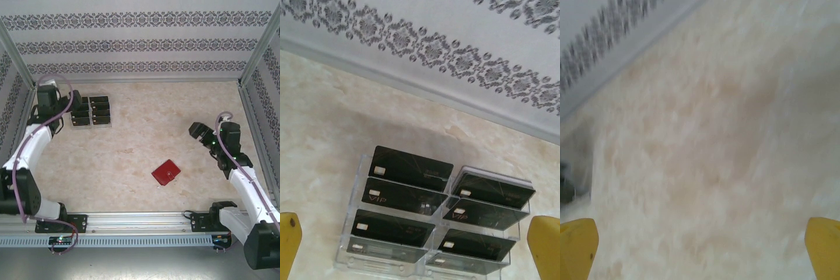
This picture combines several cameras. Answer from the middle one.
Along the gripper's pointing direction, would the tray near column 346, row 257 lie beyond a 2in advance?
Yes
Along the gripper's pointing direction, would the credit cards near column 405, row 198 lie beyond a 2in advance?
Yes
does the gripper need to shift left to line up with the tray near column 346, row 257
Yes
